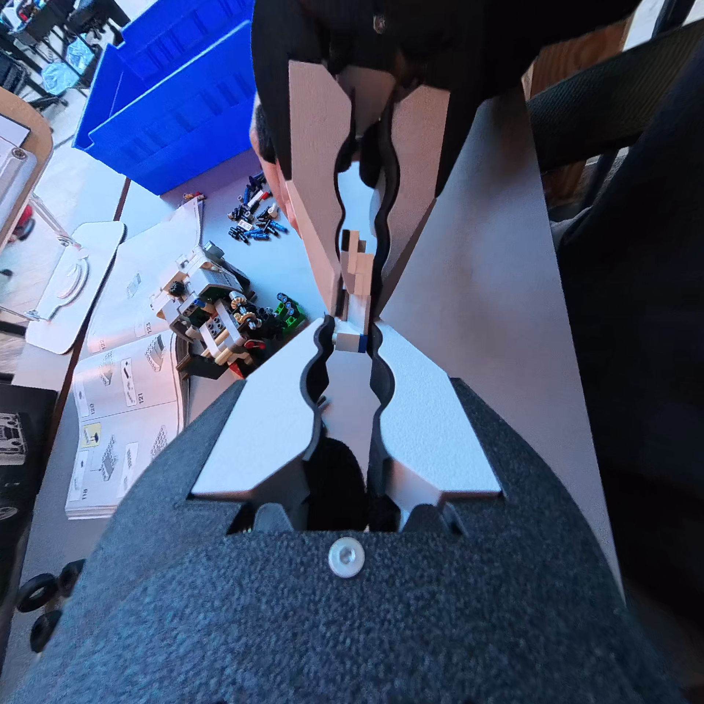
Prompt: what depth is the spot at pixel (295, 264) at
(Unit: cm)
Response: 30.5cm

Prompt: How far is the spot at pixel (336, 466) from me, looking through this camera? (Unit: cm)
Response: 22.8cm

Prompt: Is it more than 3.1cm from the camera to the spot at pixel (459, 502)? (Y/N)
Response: Y

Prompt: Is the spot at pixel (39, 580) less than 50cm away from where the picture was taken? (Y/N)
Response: Y

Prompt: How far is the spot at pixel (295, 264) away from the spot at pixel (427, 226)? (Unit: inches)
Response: 5.3in

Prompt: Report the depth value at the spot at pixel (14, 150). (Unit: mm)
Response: 342mm

